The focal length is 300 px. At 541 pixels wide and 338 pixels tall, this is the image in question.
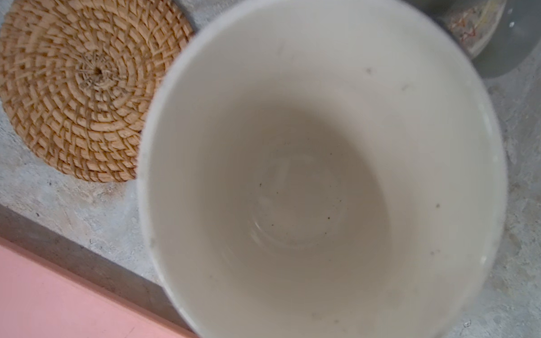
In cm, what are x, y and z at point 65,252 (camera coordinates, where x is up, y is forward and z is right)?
(-4.6, 18.3, -11.6)

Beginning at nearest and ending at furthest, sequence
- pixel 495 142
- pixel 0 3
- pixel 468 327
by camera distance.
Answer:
pixel 495 142, pixel 468 327, pixel 0 3

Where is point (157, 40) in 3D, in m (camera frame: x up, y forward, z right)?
(0.062, 0.181, -0.059)

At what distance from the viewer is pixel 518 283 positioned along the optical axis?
0.552ft

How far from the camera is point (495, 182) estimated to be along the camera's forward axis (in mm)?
61

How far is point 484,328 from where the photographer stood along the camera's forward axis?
16.8 centimetres

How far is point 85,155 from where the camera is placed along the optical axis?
7.08 inches

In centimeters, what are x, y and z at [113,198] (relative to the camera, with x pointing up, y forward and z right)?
(-1.7, 18.4, -8.8)

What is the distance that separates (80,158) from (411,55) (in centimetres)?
17.5

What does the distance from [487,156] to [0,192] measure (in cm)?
23.3

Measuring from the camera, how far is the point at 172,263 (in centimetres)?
6.6

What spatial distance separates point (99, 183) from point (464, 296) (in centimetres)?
18.7

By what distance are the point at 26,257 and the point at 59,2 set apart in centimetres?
12.8

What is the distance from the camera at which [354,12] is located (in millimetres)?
66

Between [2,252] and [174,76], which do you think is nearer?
[174,76]

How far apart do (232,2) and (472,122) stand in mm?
157

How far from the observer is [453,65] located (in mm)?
62

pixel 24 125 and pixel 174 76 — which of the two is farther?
pixel 24 125

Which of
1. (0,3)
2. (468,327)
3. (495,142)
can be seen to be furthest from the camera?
(0,3)

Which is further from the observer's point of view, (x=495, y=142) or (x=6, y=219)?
(x=6, y=219)

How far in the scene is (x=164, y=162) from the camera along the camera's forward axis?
0.07 metres

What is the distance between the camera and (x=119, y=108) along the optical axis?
0.592ft

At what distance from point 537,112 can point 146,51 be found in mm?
229
